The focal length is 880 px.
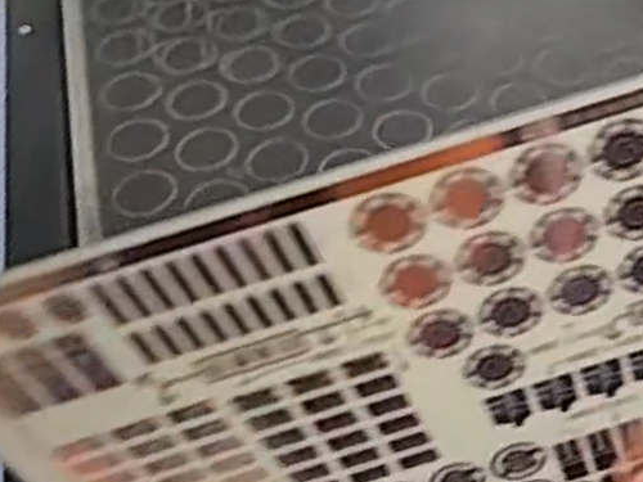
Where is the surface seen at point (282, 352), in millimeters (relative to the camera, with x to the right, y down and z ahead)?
(-8, 29, 241)

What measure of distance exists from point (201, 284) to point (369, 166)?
0.169 feet

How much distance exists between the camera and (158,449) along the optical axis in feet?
0.857

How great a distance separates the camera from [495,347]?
0.240 metres

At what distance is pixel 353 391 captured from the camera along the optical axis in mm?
251

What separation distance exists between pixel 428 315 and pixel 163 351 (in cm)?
6.6

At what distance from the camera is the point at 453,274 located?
22.5cm

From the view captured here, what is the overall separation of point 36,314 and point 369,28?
0.549m

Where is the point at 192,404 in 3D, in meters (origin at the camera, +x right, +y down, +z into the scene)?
(-0.031, 0.043, 0.251)

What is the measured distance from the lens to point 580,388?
0.250 m

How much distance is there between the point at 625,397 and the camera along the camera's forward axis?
25.3cm

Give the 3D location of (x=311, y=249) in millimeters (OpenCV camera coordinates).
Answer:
(-1, 2, 220)

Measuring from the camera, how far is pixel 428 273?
22.5 centimetres

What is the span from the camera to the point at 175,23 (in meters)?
0.780

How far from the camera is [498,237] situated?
0.218 metres
